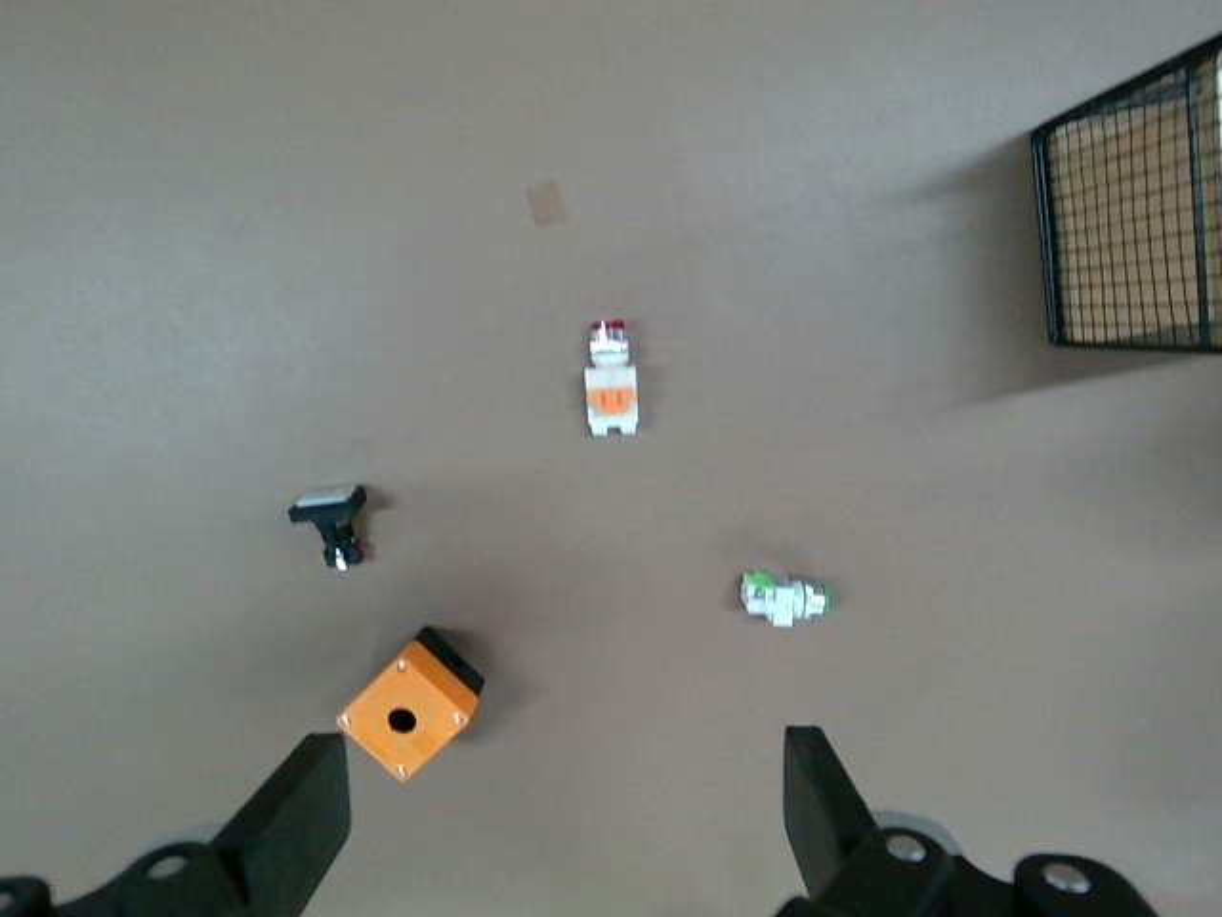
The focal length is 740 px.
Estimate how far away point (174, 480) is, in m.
0.588
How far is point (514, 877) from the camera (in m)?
0.654
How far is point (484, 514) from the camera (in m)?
0.588
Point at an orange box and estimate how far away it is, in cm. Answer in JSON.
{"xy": [417, 705], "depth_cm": 55.5}
